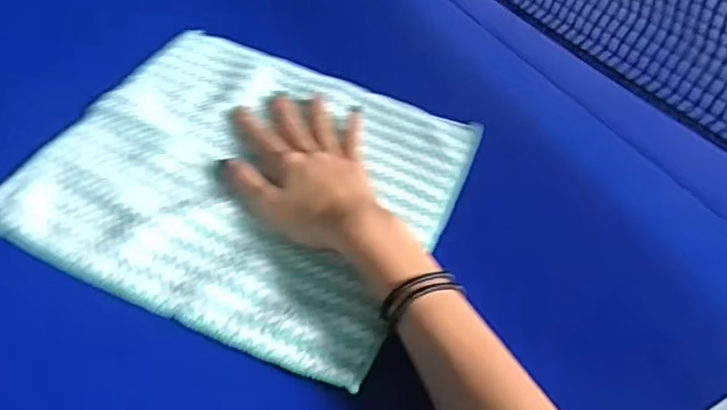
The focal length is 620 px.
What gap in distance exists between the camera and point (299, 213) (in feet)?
1.350

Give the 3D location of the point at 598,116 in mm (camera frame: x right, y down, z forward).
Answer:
(210, -80, 594)

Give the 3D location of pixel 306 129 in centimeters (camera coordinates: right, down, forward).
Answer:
(-4.6, -5.9, 49.3)

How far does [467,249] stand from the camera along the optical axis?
1.704ft

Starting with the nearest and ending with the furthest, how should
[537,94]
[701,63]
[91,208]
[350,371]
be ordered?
1. [350,371]
2. [91,208]
3. [701,63]
4. [537,94]

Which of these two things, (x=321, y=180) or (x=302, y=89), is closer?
(x=321, y=180)

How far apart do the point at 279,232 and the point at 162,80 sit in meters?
0.199

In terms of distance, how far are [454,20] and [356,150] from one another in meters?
0.306

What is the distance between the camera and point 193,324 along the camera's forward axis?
1.201ft

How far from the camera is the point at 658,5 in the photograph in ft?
1.735

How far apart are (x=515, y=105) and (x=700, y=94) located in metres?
0.166

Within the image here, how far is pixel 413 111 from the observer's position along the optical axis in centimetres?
54.8

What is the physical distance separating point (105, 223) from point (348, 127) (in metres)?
0.208

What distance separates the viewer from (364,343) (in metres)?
0.381

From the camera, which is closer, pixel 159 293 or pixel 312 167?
pixel 159 293

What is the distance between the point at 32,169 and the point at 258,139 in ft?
0.551

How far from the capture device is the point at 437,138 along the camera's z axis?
20.91 inches

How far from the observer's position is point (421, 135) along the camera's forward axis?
530mm

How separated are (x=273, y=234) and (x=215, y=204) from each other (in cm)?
5.0

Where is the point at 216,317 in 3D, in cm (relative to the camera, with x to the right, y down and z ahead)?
(-9.1, 7.0, 37.0)

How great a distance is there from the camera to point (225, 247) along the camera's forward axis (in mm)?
410

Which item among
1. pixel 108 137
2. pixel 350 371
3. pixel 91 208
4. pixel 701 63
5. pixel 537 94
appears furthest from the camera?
pixel 537 94
